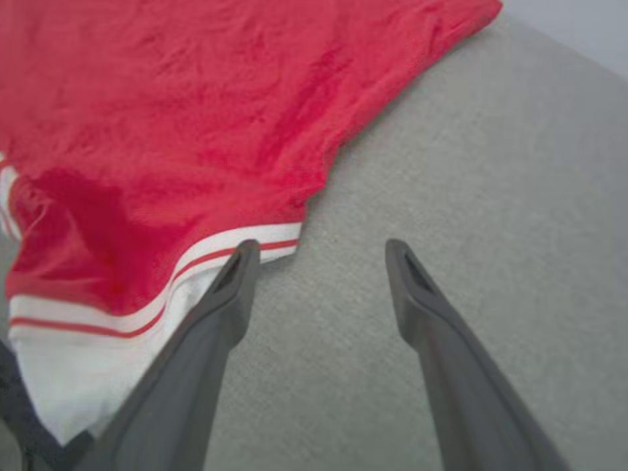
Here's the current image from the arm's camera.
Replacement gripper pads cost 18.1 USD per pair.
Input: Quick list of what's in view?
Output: Red and white cloth item, grey surface, two gripper fingers
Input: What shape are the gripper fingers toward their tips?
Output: Tapered, with narrow rounded tips
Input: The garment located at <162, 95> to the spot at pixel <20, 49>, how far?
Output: It's about 11.9 cm.
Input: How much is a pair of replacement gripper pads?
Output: A pair of replacement gripper pads costs 18.1 USD.
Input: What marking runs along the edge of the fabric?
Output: There's a white band with a thin red stripe running through it.
